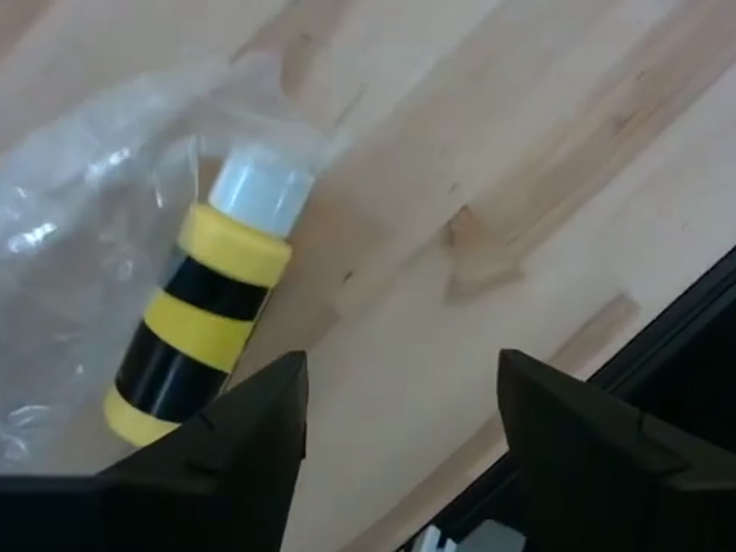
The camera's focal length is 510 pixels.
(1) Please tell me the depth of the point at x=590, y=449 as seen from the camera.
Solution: Around 7.3 cm
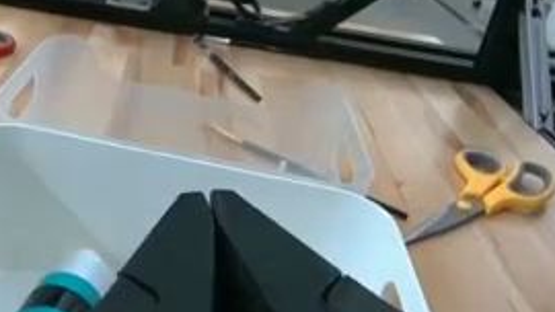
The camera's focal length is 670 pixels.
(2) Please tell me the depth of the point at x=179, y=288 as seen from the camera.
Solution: Around 7.2 cm
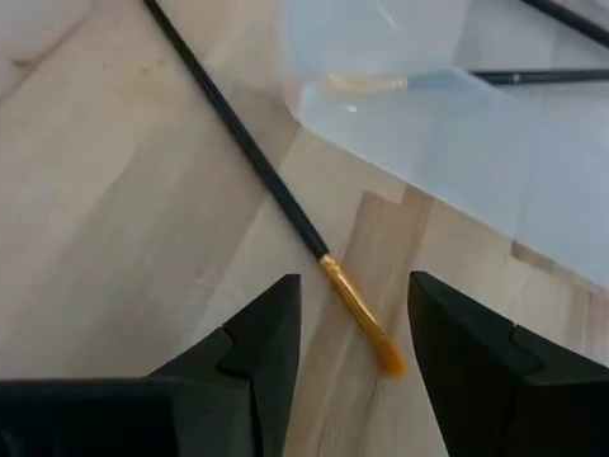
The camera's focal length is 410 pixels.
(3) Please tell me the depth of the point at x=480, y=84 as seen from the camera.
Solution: Around 17.5 cm
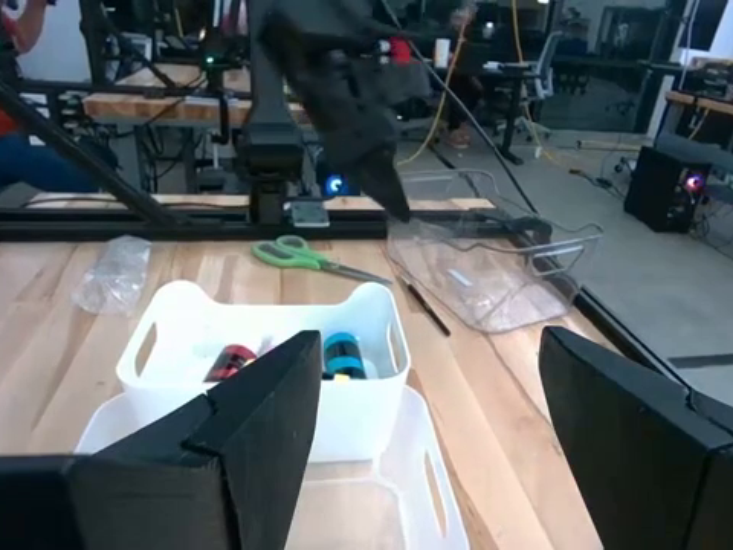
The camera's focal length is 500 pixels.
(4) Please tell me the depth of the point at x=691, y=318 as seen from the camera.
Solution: Around 227.6 cm
